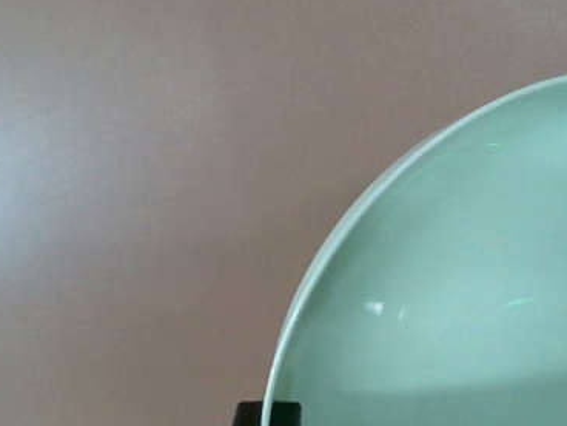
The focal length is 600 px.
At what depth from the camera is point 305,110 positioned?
348 millimetres

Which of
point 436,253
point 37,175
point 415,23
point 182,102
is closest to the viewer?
point 436,253

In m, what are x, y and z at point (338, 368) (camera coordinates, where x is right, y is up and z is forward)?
(0.015, -0.043, 0.164)

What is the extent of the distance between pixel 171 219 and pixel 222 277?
5.9 cm

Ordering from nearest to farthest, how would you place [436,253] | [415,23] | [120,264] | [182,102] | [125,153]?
[436,253]
[415,23]
[182,102]
[125,153]
[120,264]

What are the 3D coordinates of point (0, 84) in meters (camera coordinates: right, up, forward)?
(-0.255, 0.116, 0.545)

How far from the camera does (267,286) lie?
0.401 meters

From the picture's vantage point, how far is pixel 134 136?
0.447 meters

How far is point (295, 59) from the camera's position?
344 millimetres

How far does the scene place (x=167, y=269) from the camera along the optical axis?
46.1 cm

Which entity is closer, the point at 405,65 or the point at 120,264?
the point at 405,65

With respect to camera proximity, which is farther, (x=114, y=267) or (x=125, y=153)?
(x=114, y=267)

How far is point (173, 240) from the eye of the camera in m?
0.448

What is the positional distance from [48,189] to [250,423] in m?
0.444

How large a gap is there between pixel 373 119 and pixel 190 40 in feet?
0.468

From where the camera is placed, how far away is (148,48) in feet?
1.364

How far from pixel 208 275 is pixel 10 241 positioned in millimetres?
278

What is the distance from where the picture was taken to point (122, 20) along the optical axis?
0.426 meters

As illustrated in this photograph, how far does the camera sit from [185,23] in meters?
0.390

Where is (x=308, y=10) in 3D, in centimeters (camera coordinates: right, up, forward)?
(1.4, 11.3, 33.1)

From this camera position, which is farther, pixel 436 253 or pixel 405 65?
pixel 405 65

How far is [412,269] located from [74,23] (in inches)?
15.34

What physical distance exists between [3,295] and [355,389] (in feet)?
1.875
